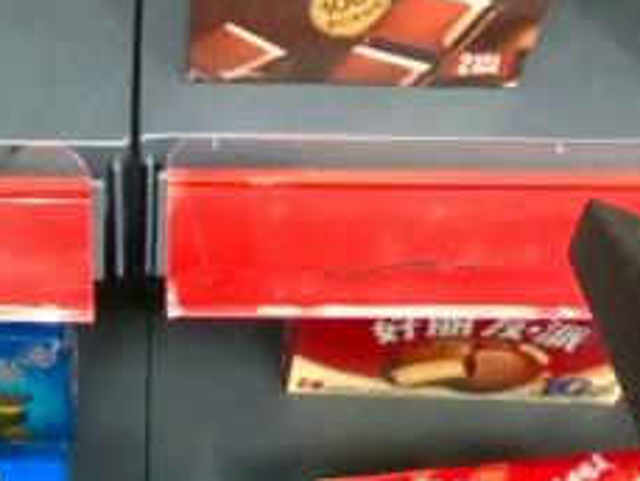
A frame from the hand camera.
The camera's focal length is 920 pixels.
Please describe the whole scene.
Grey shelving with glossy red strips along its front edges holds packaged goods, including a brown box at the top and a red and cream box with Chinese characters below. Part of a blue package is visible at the lower left, and another red package appears along the bottom edge. A dark, angular object intrudes from the right side, and the image is somewhat blurry.
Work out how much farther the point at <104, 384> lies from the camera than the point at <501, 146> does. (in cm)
37.7
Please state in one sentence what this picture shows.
The picture shows a close view of grey shelves with red front strips, holding several boxes of packaged snacks.
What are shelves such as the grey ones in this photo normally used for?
They are normally used for holding and displaying goods.
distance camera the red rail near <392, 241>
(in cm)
24.6
